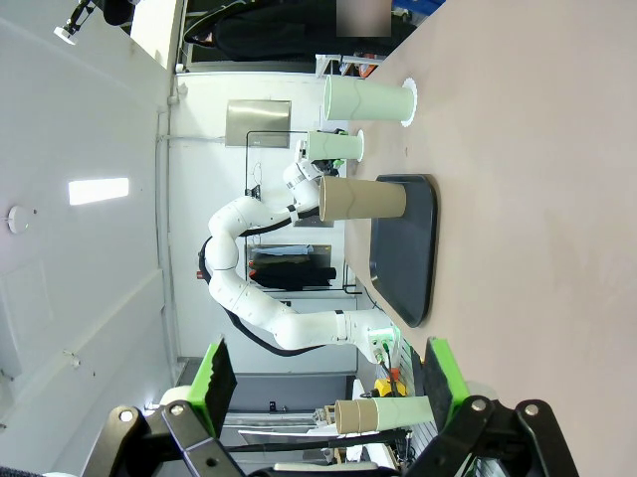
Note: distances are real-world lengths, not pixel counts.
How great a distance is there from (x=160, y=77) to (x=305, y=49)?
238.7 cm

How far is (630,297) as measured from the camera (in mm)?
193

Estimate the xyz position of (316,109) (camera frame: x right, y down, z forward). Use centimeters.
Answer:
(-9.3, -171.3, 424.2)

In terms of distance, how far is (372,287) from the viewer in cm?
89.2

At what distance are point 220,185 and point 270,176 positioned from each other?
0.625 metres

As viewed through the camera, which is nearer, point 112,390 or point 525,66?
point 525,66

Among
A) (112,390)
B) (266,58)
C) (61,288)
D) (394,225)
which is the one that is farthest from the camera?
(112,390)

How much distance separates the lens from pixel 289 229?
440.8 cm

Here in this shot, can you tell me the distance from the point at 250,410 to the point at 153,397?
5.974ft

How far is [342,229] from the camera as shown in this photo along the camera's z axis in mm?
4467

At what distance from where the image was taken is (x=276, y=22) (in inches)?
77.82

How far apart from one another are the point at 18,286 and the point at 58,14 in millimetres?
1729

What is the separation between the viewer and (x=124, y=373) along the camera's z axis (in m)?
2.941

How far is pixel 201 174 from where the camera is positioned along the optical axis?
13.860ft

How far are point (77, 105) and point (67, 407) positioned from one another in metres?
2.138

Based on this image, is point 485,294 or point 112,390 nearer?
point 485,294

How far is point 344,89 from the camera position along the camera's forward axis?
586 millimetres

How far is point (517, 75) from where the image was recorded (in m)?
0.318

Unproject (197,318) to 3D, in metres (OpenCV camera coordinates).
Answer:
(-1.644, 0.918, 4.465)

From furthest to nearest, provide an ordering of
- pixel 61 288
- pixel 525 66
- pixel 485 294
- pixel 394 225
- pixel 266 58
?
1. pixel 266 58
2. pixel 61 288
3. pixel 394 225
4. pixel 485 294
5. pixel 525 66

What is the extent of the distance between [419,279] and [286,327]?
578mm

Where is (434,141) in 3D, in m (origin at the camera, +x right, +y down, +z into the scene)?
(0.178, -0.172, 0.545)

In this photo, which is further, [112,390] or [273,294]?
[273,294]
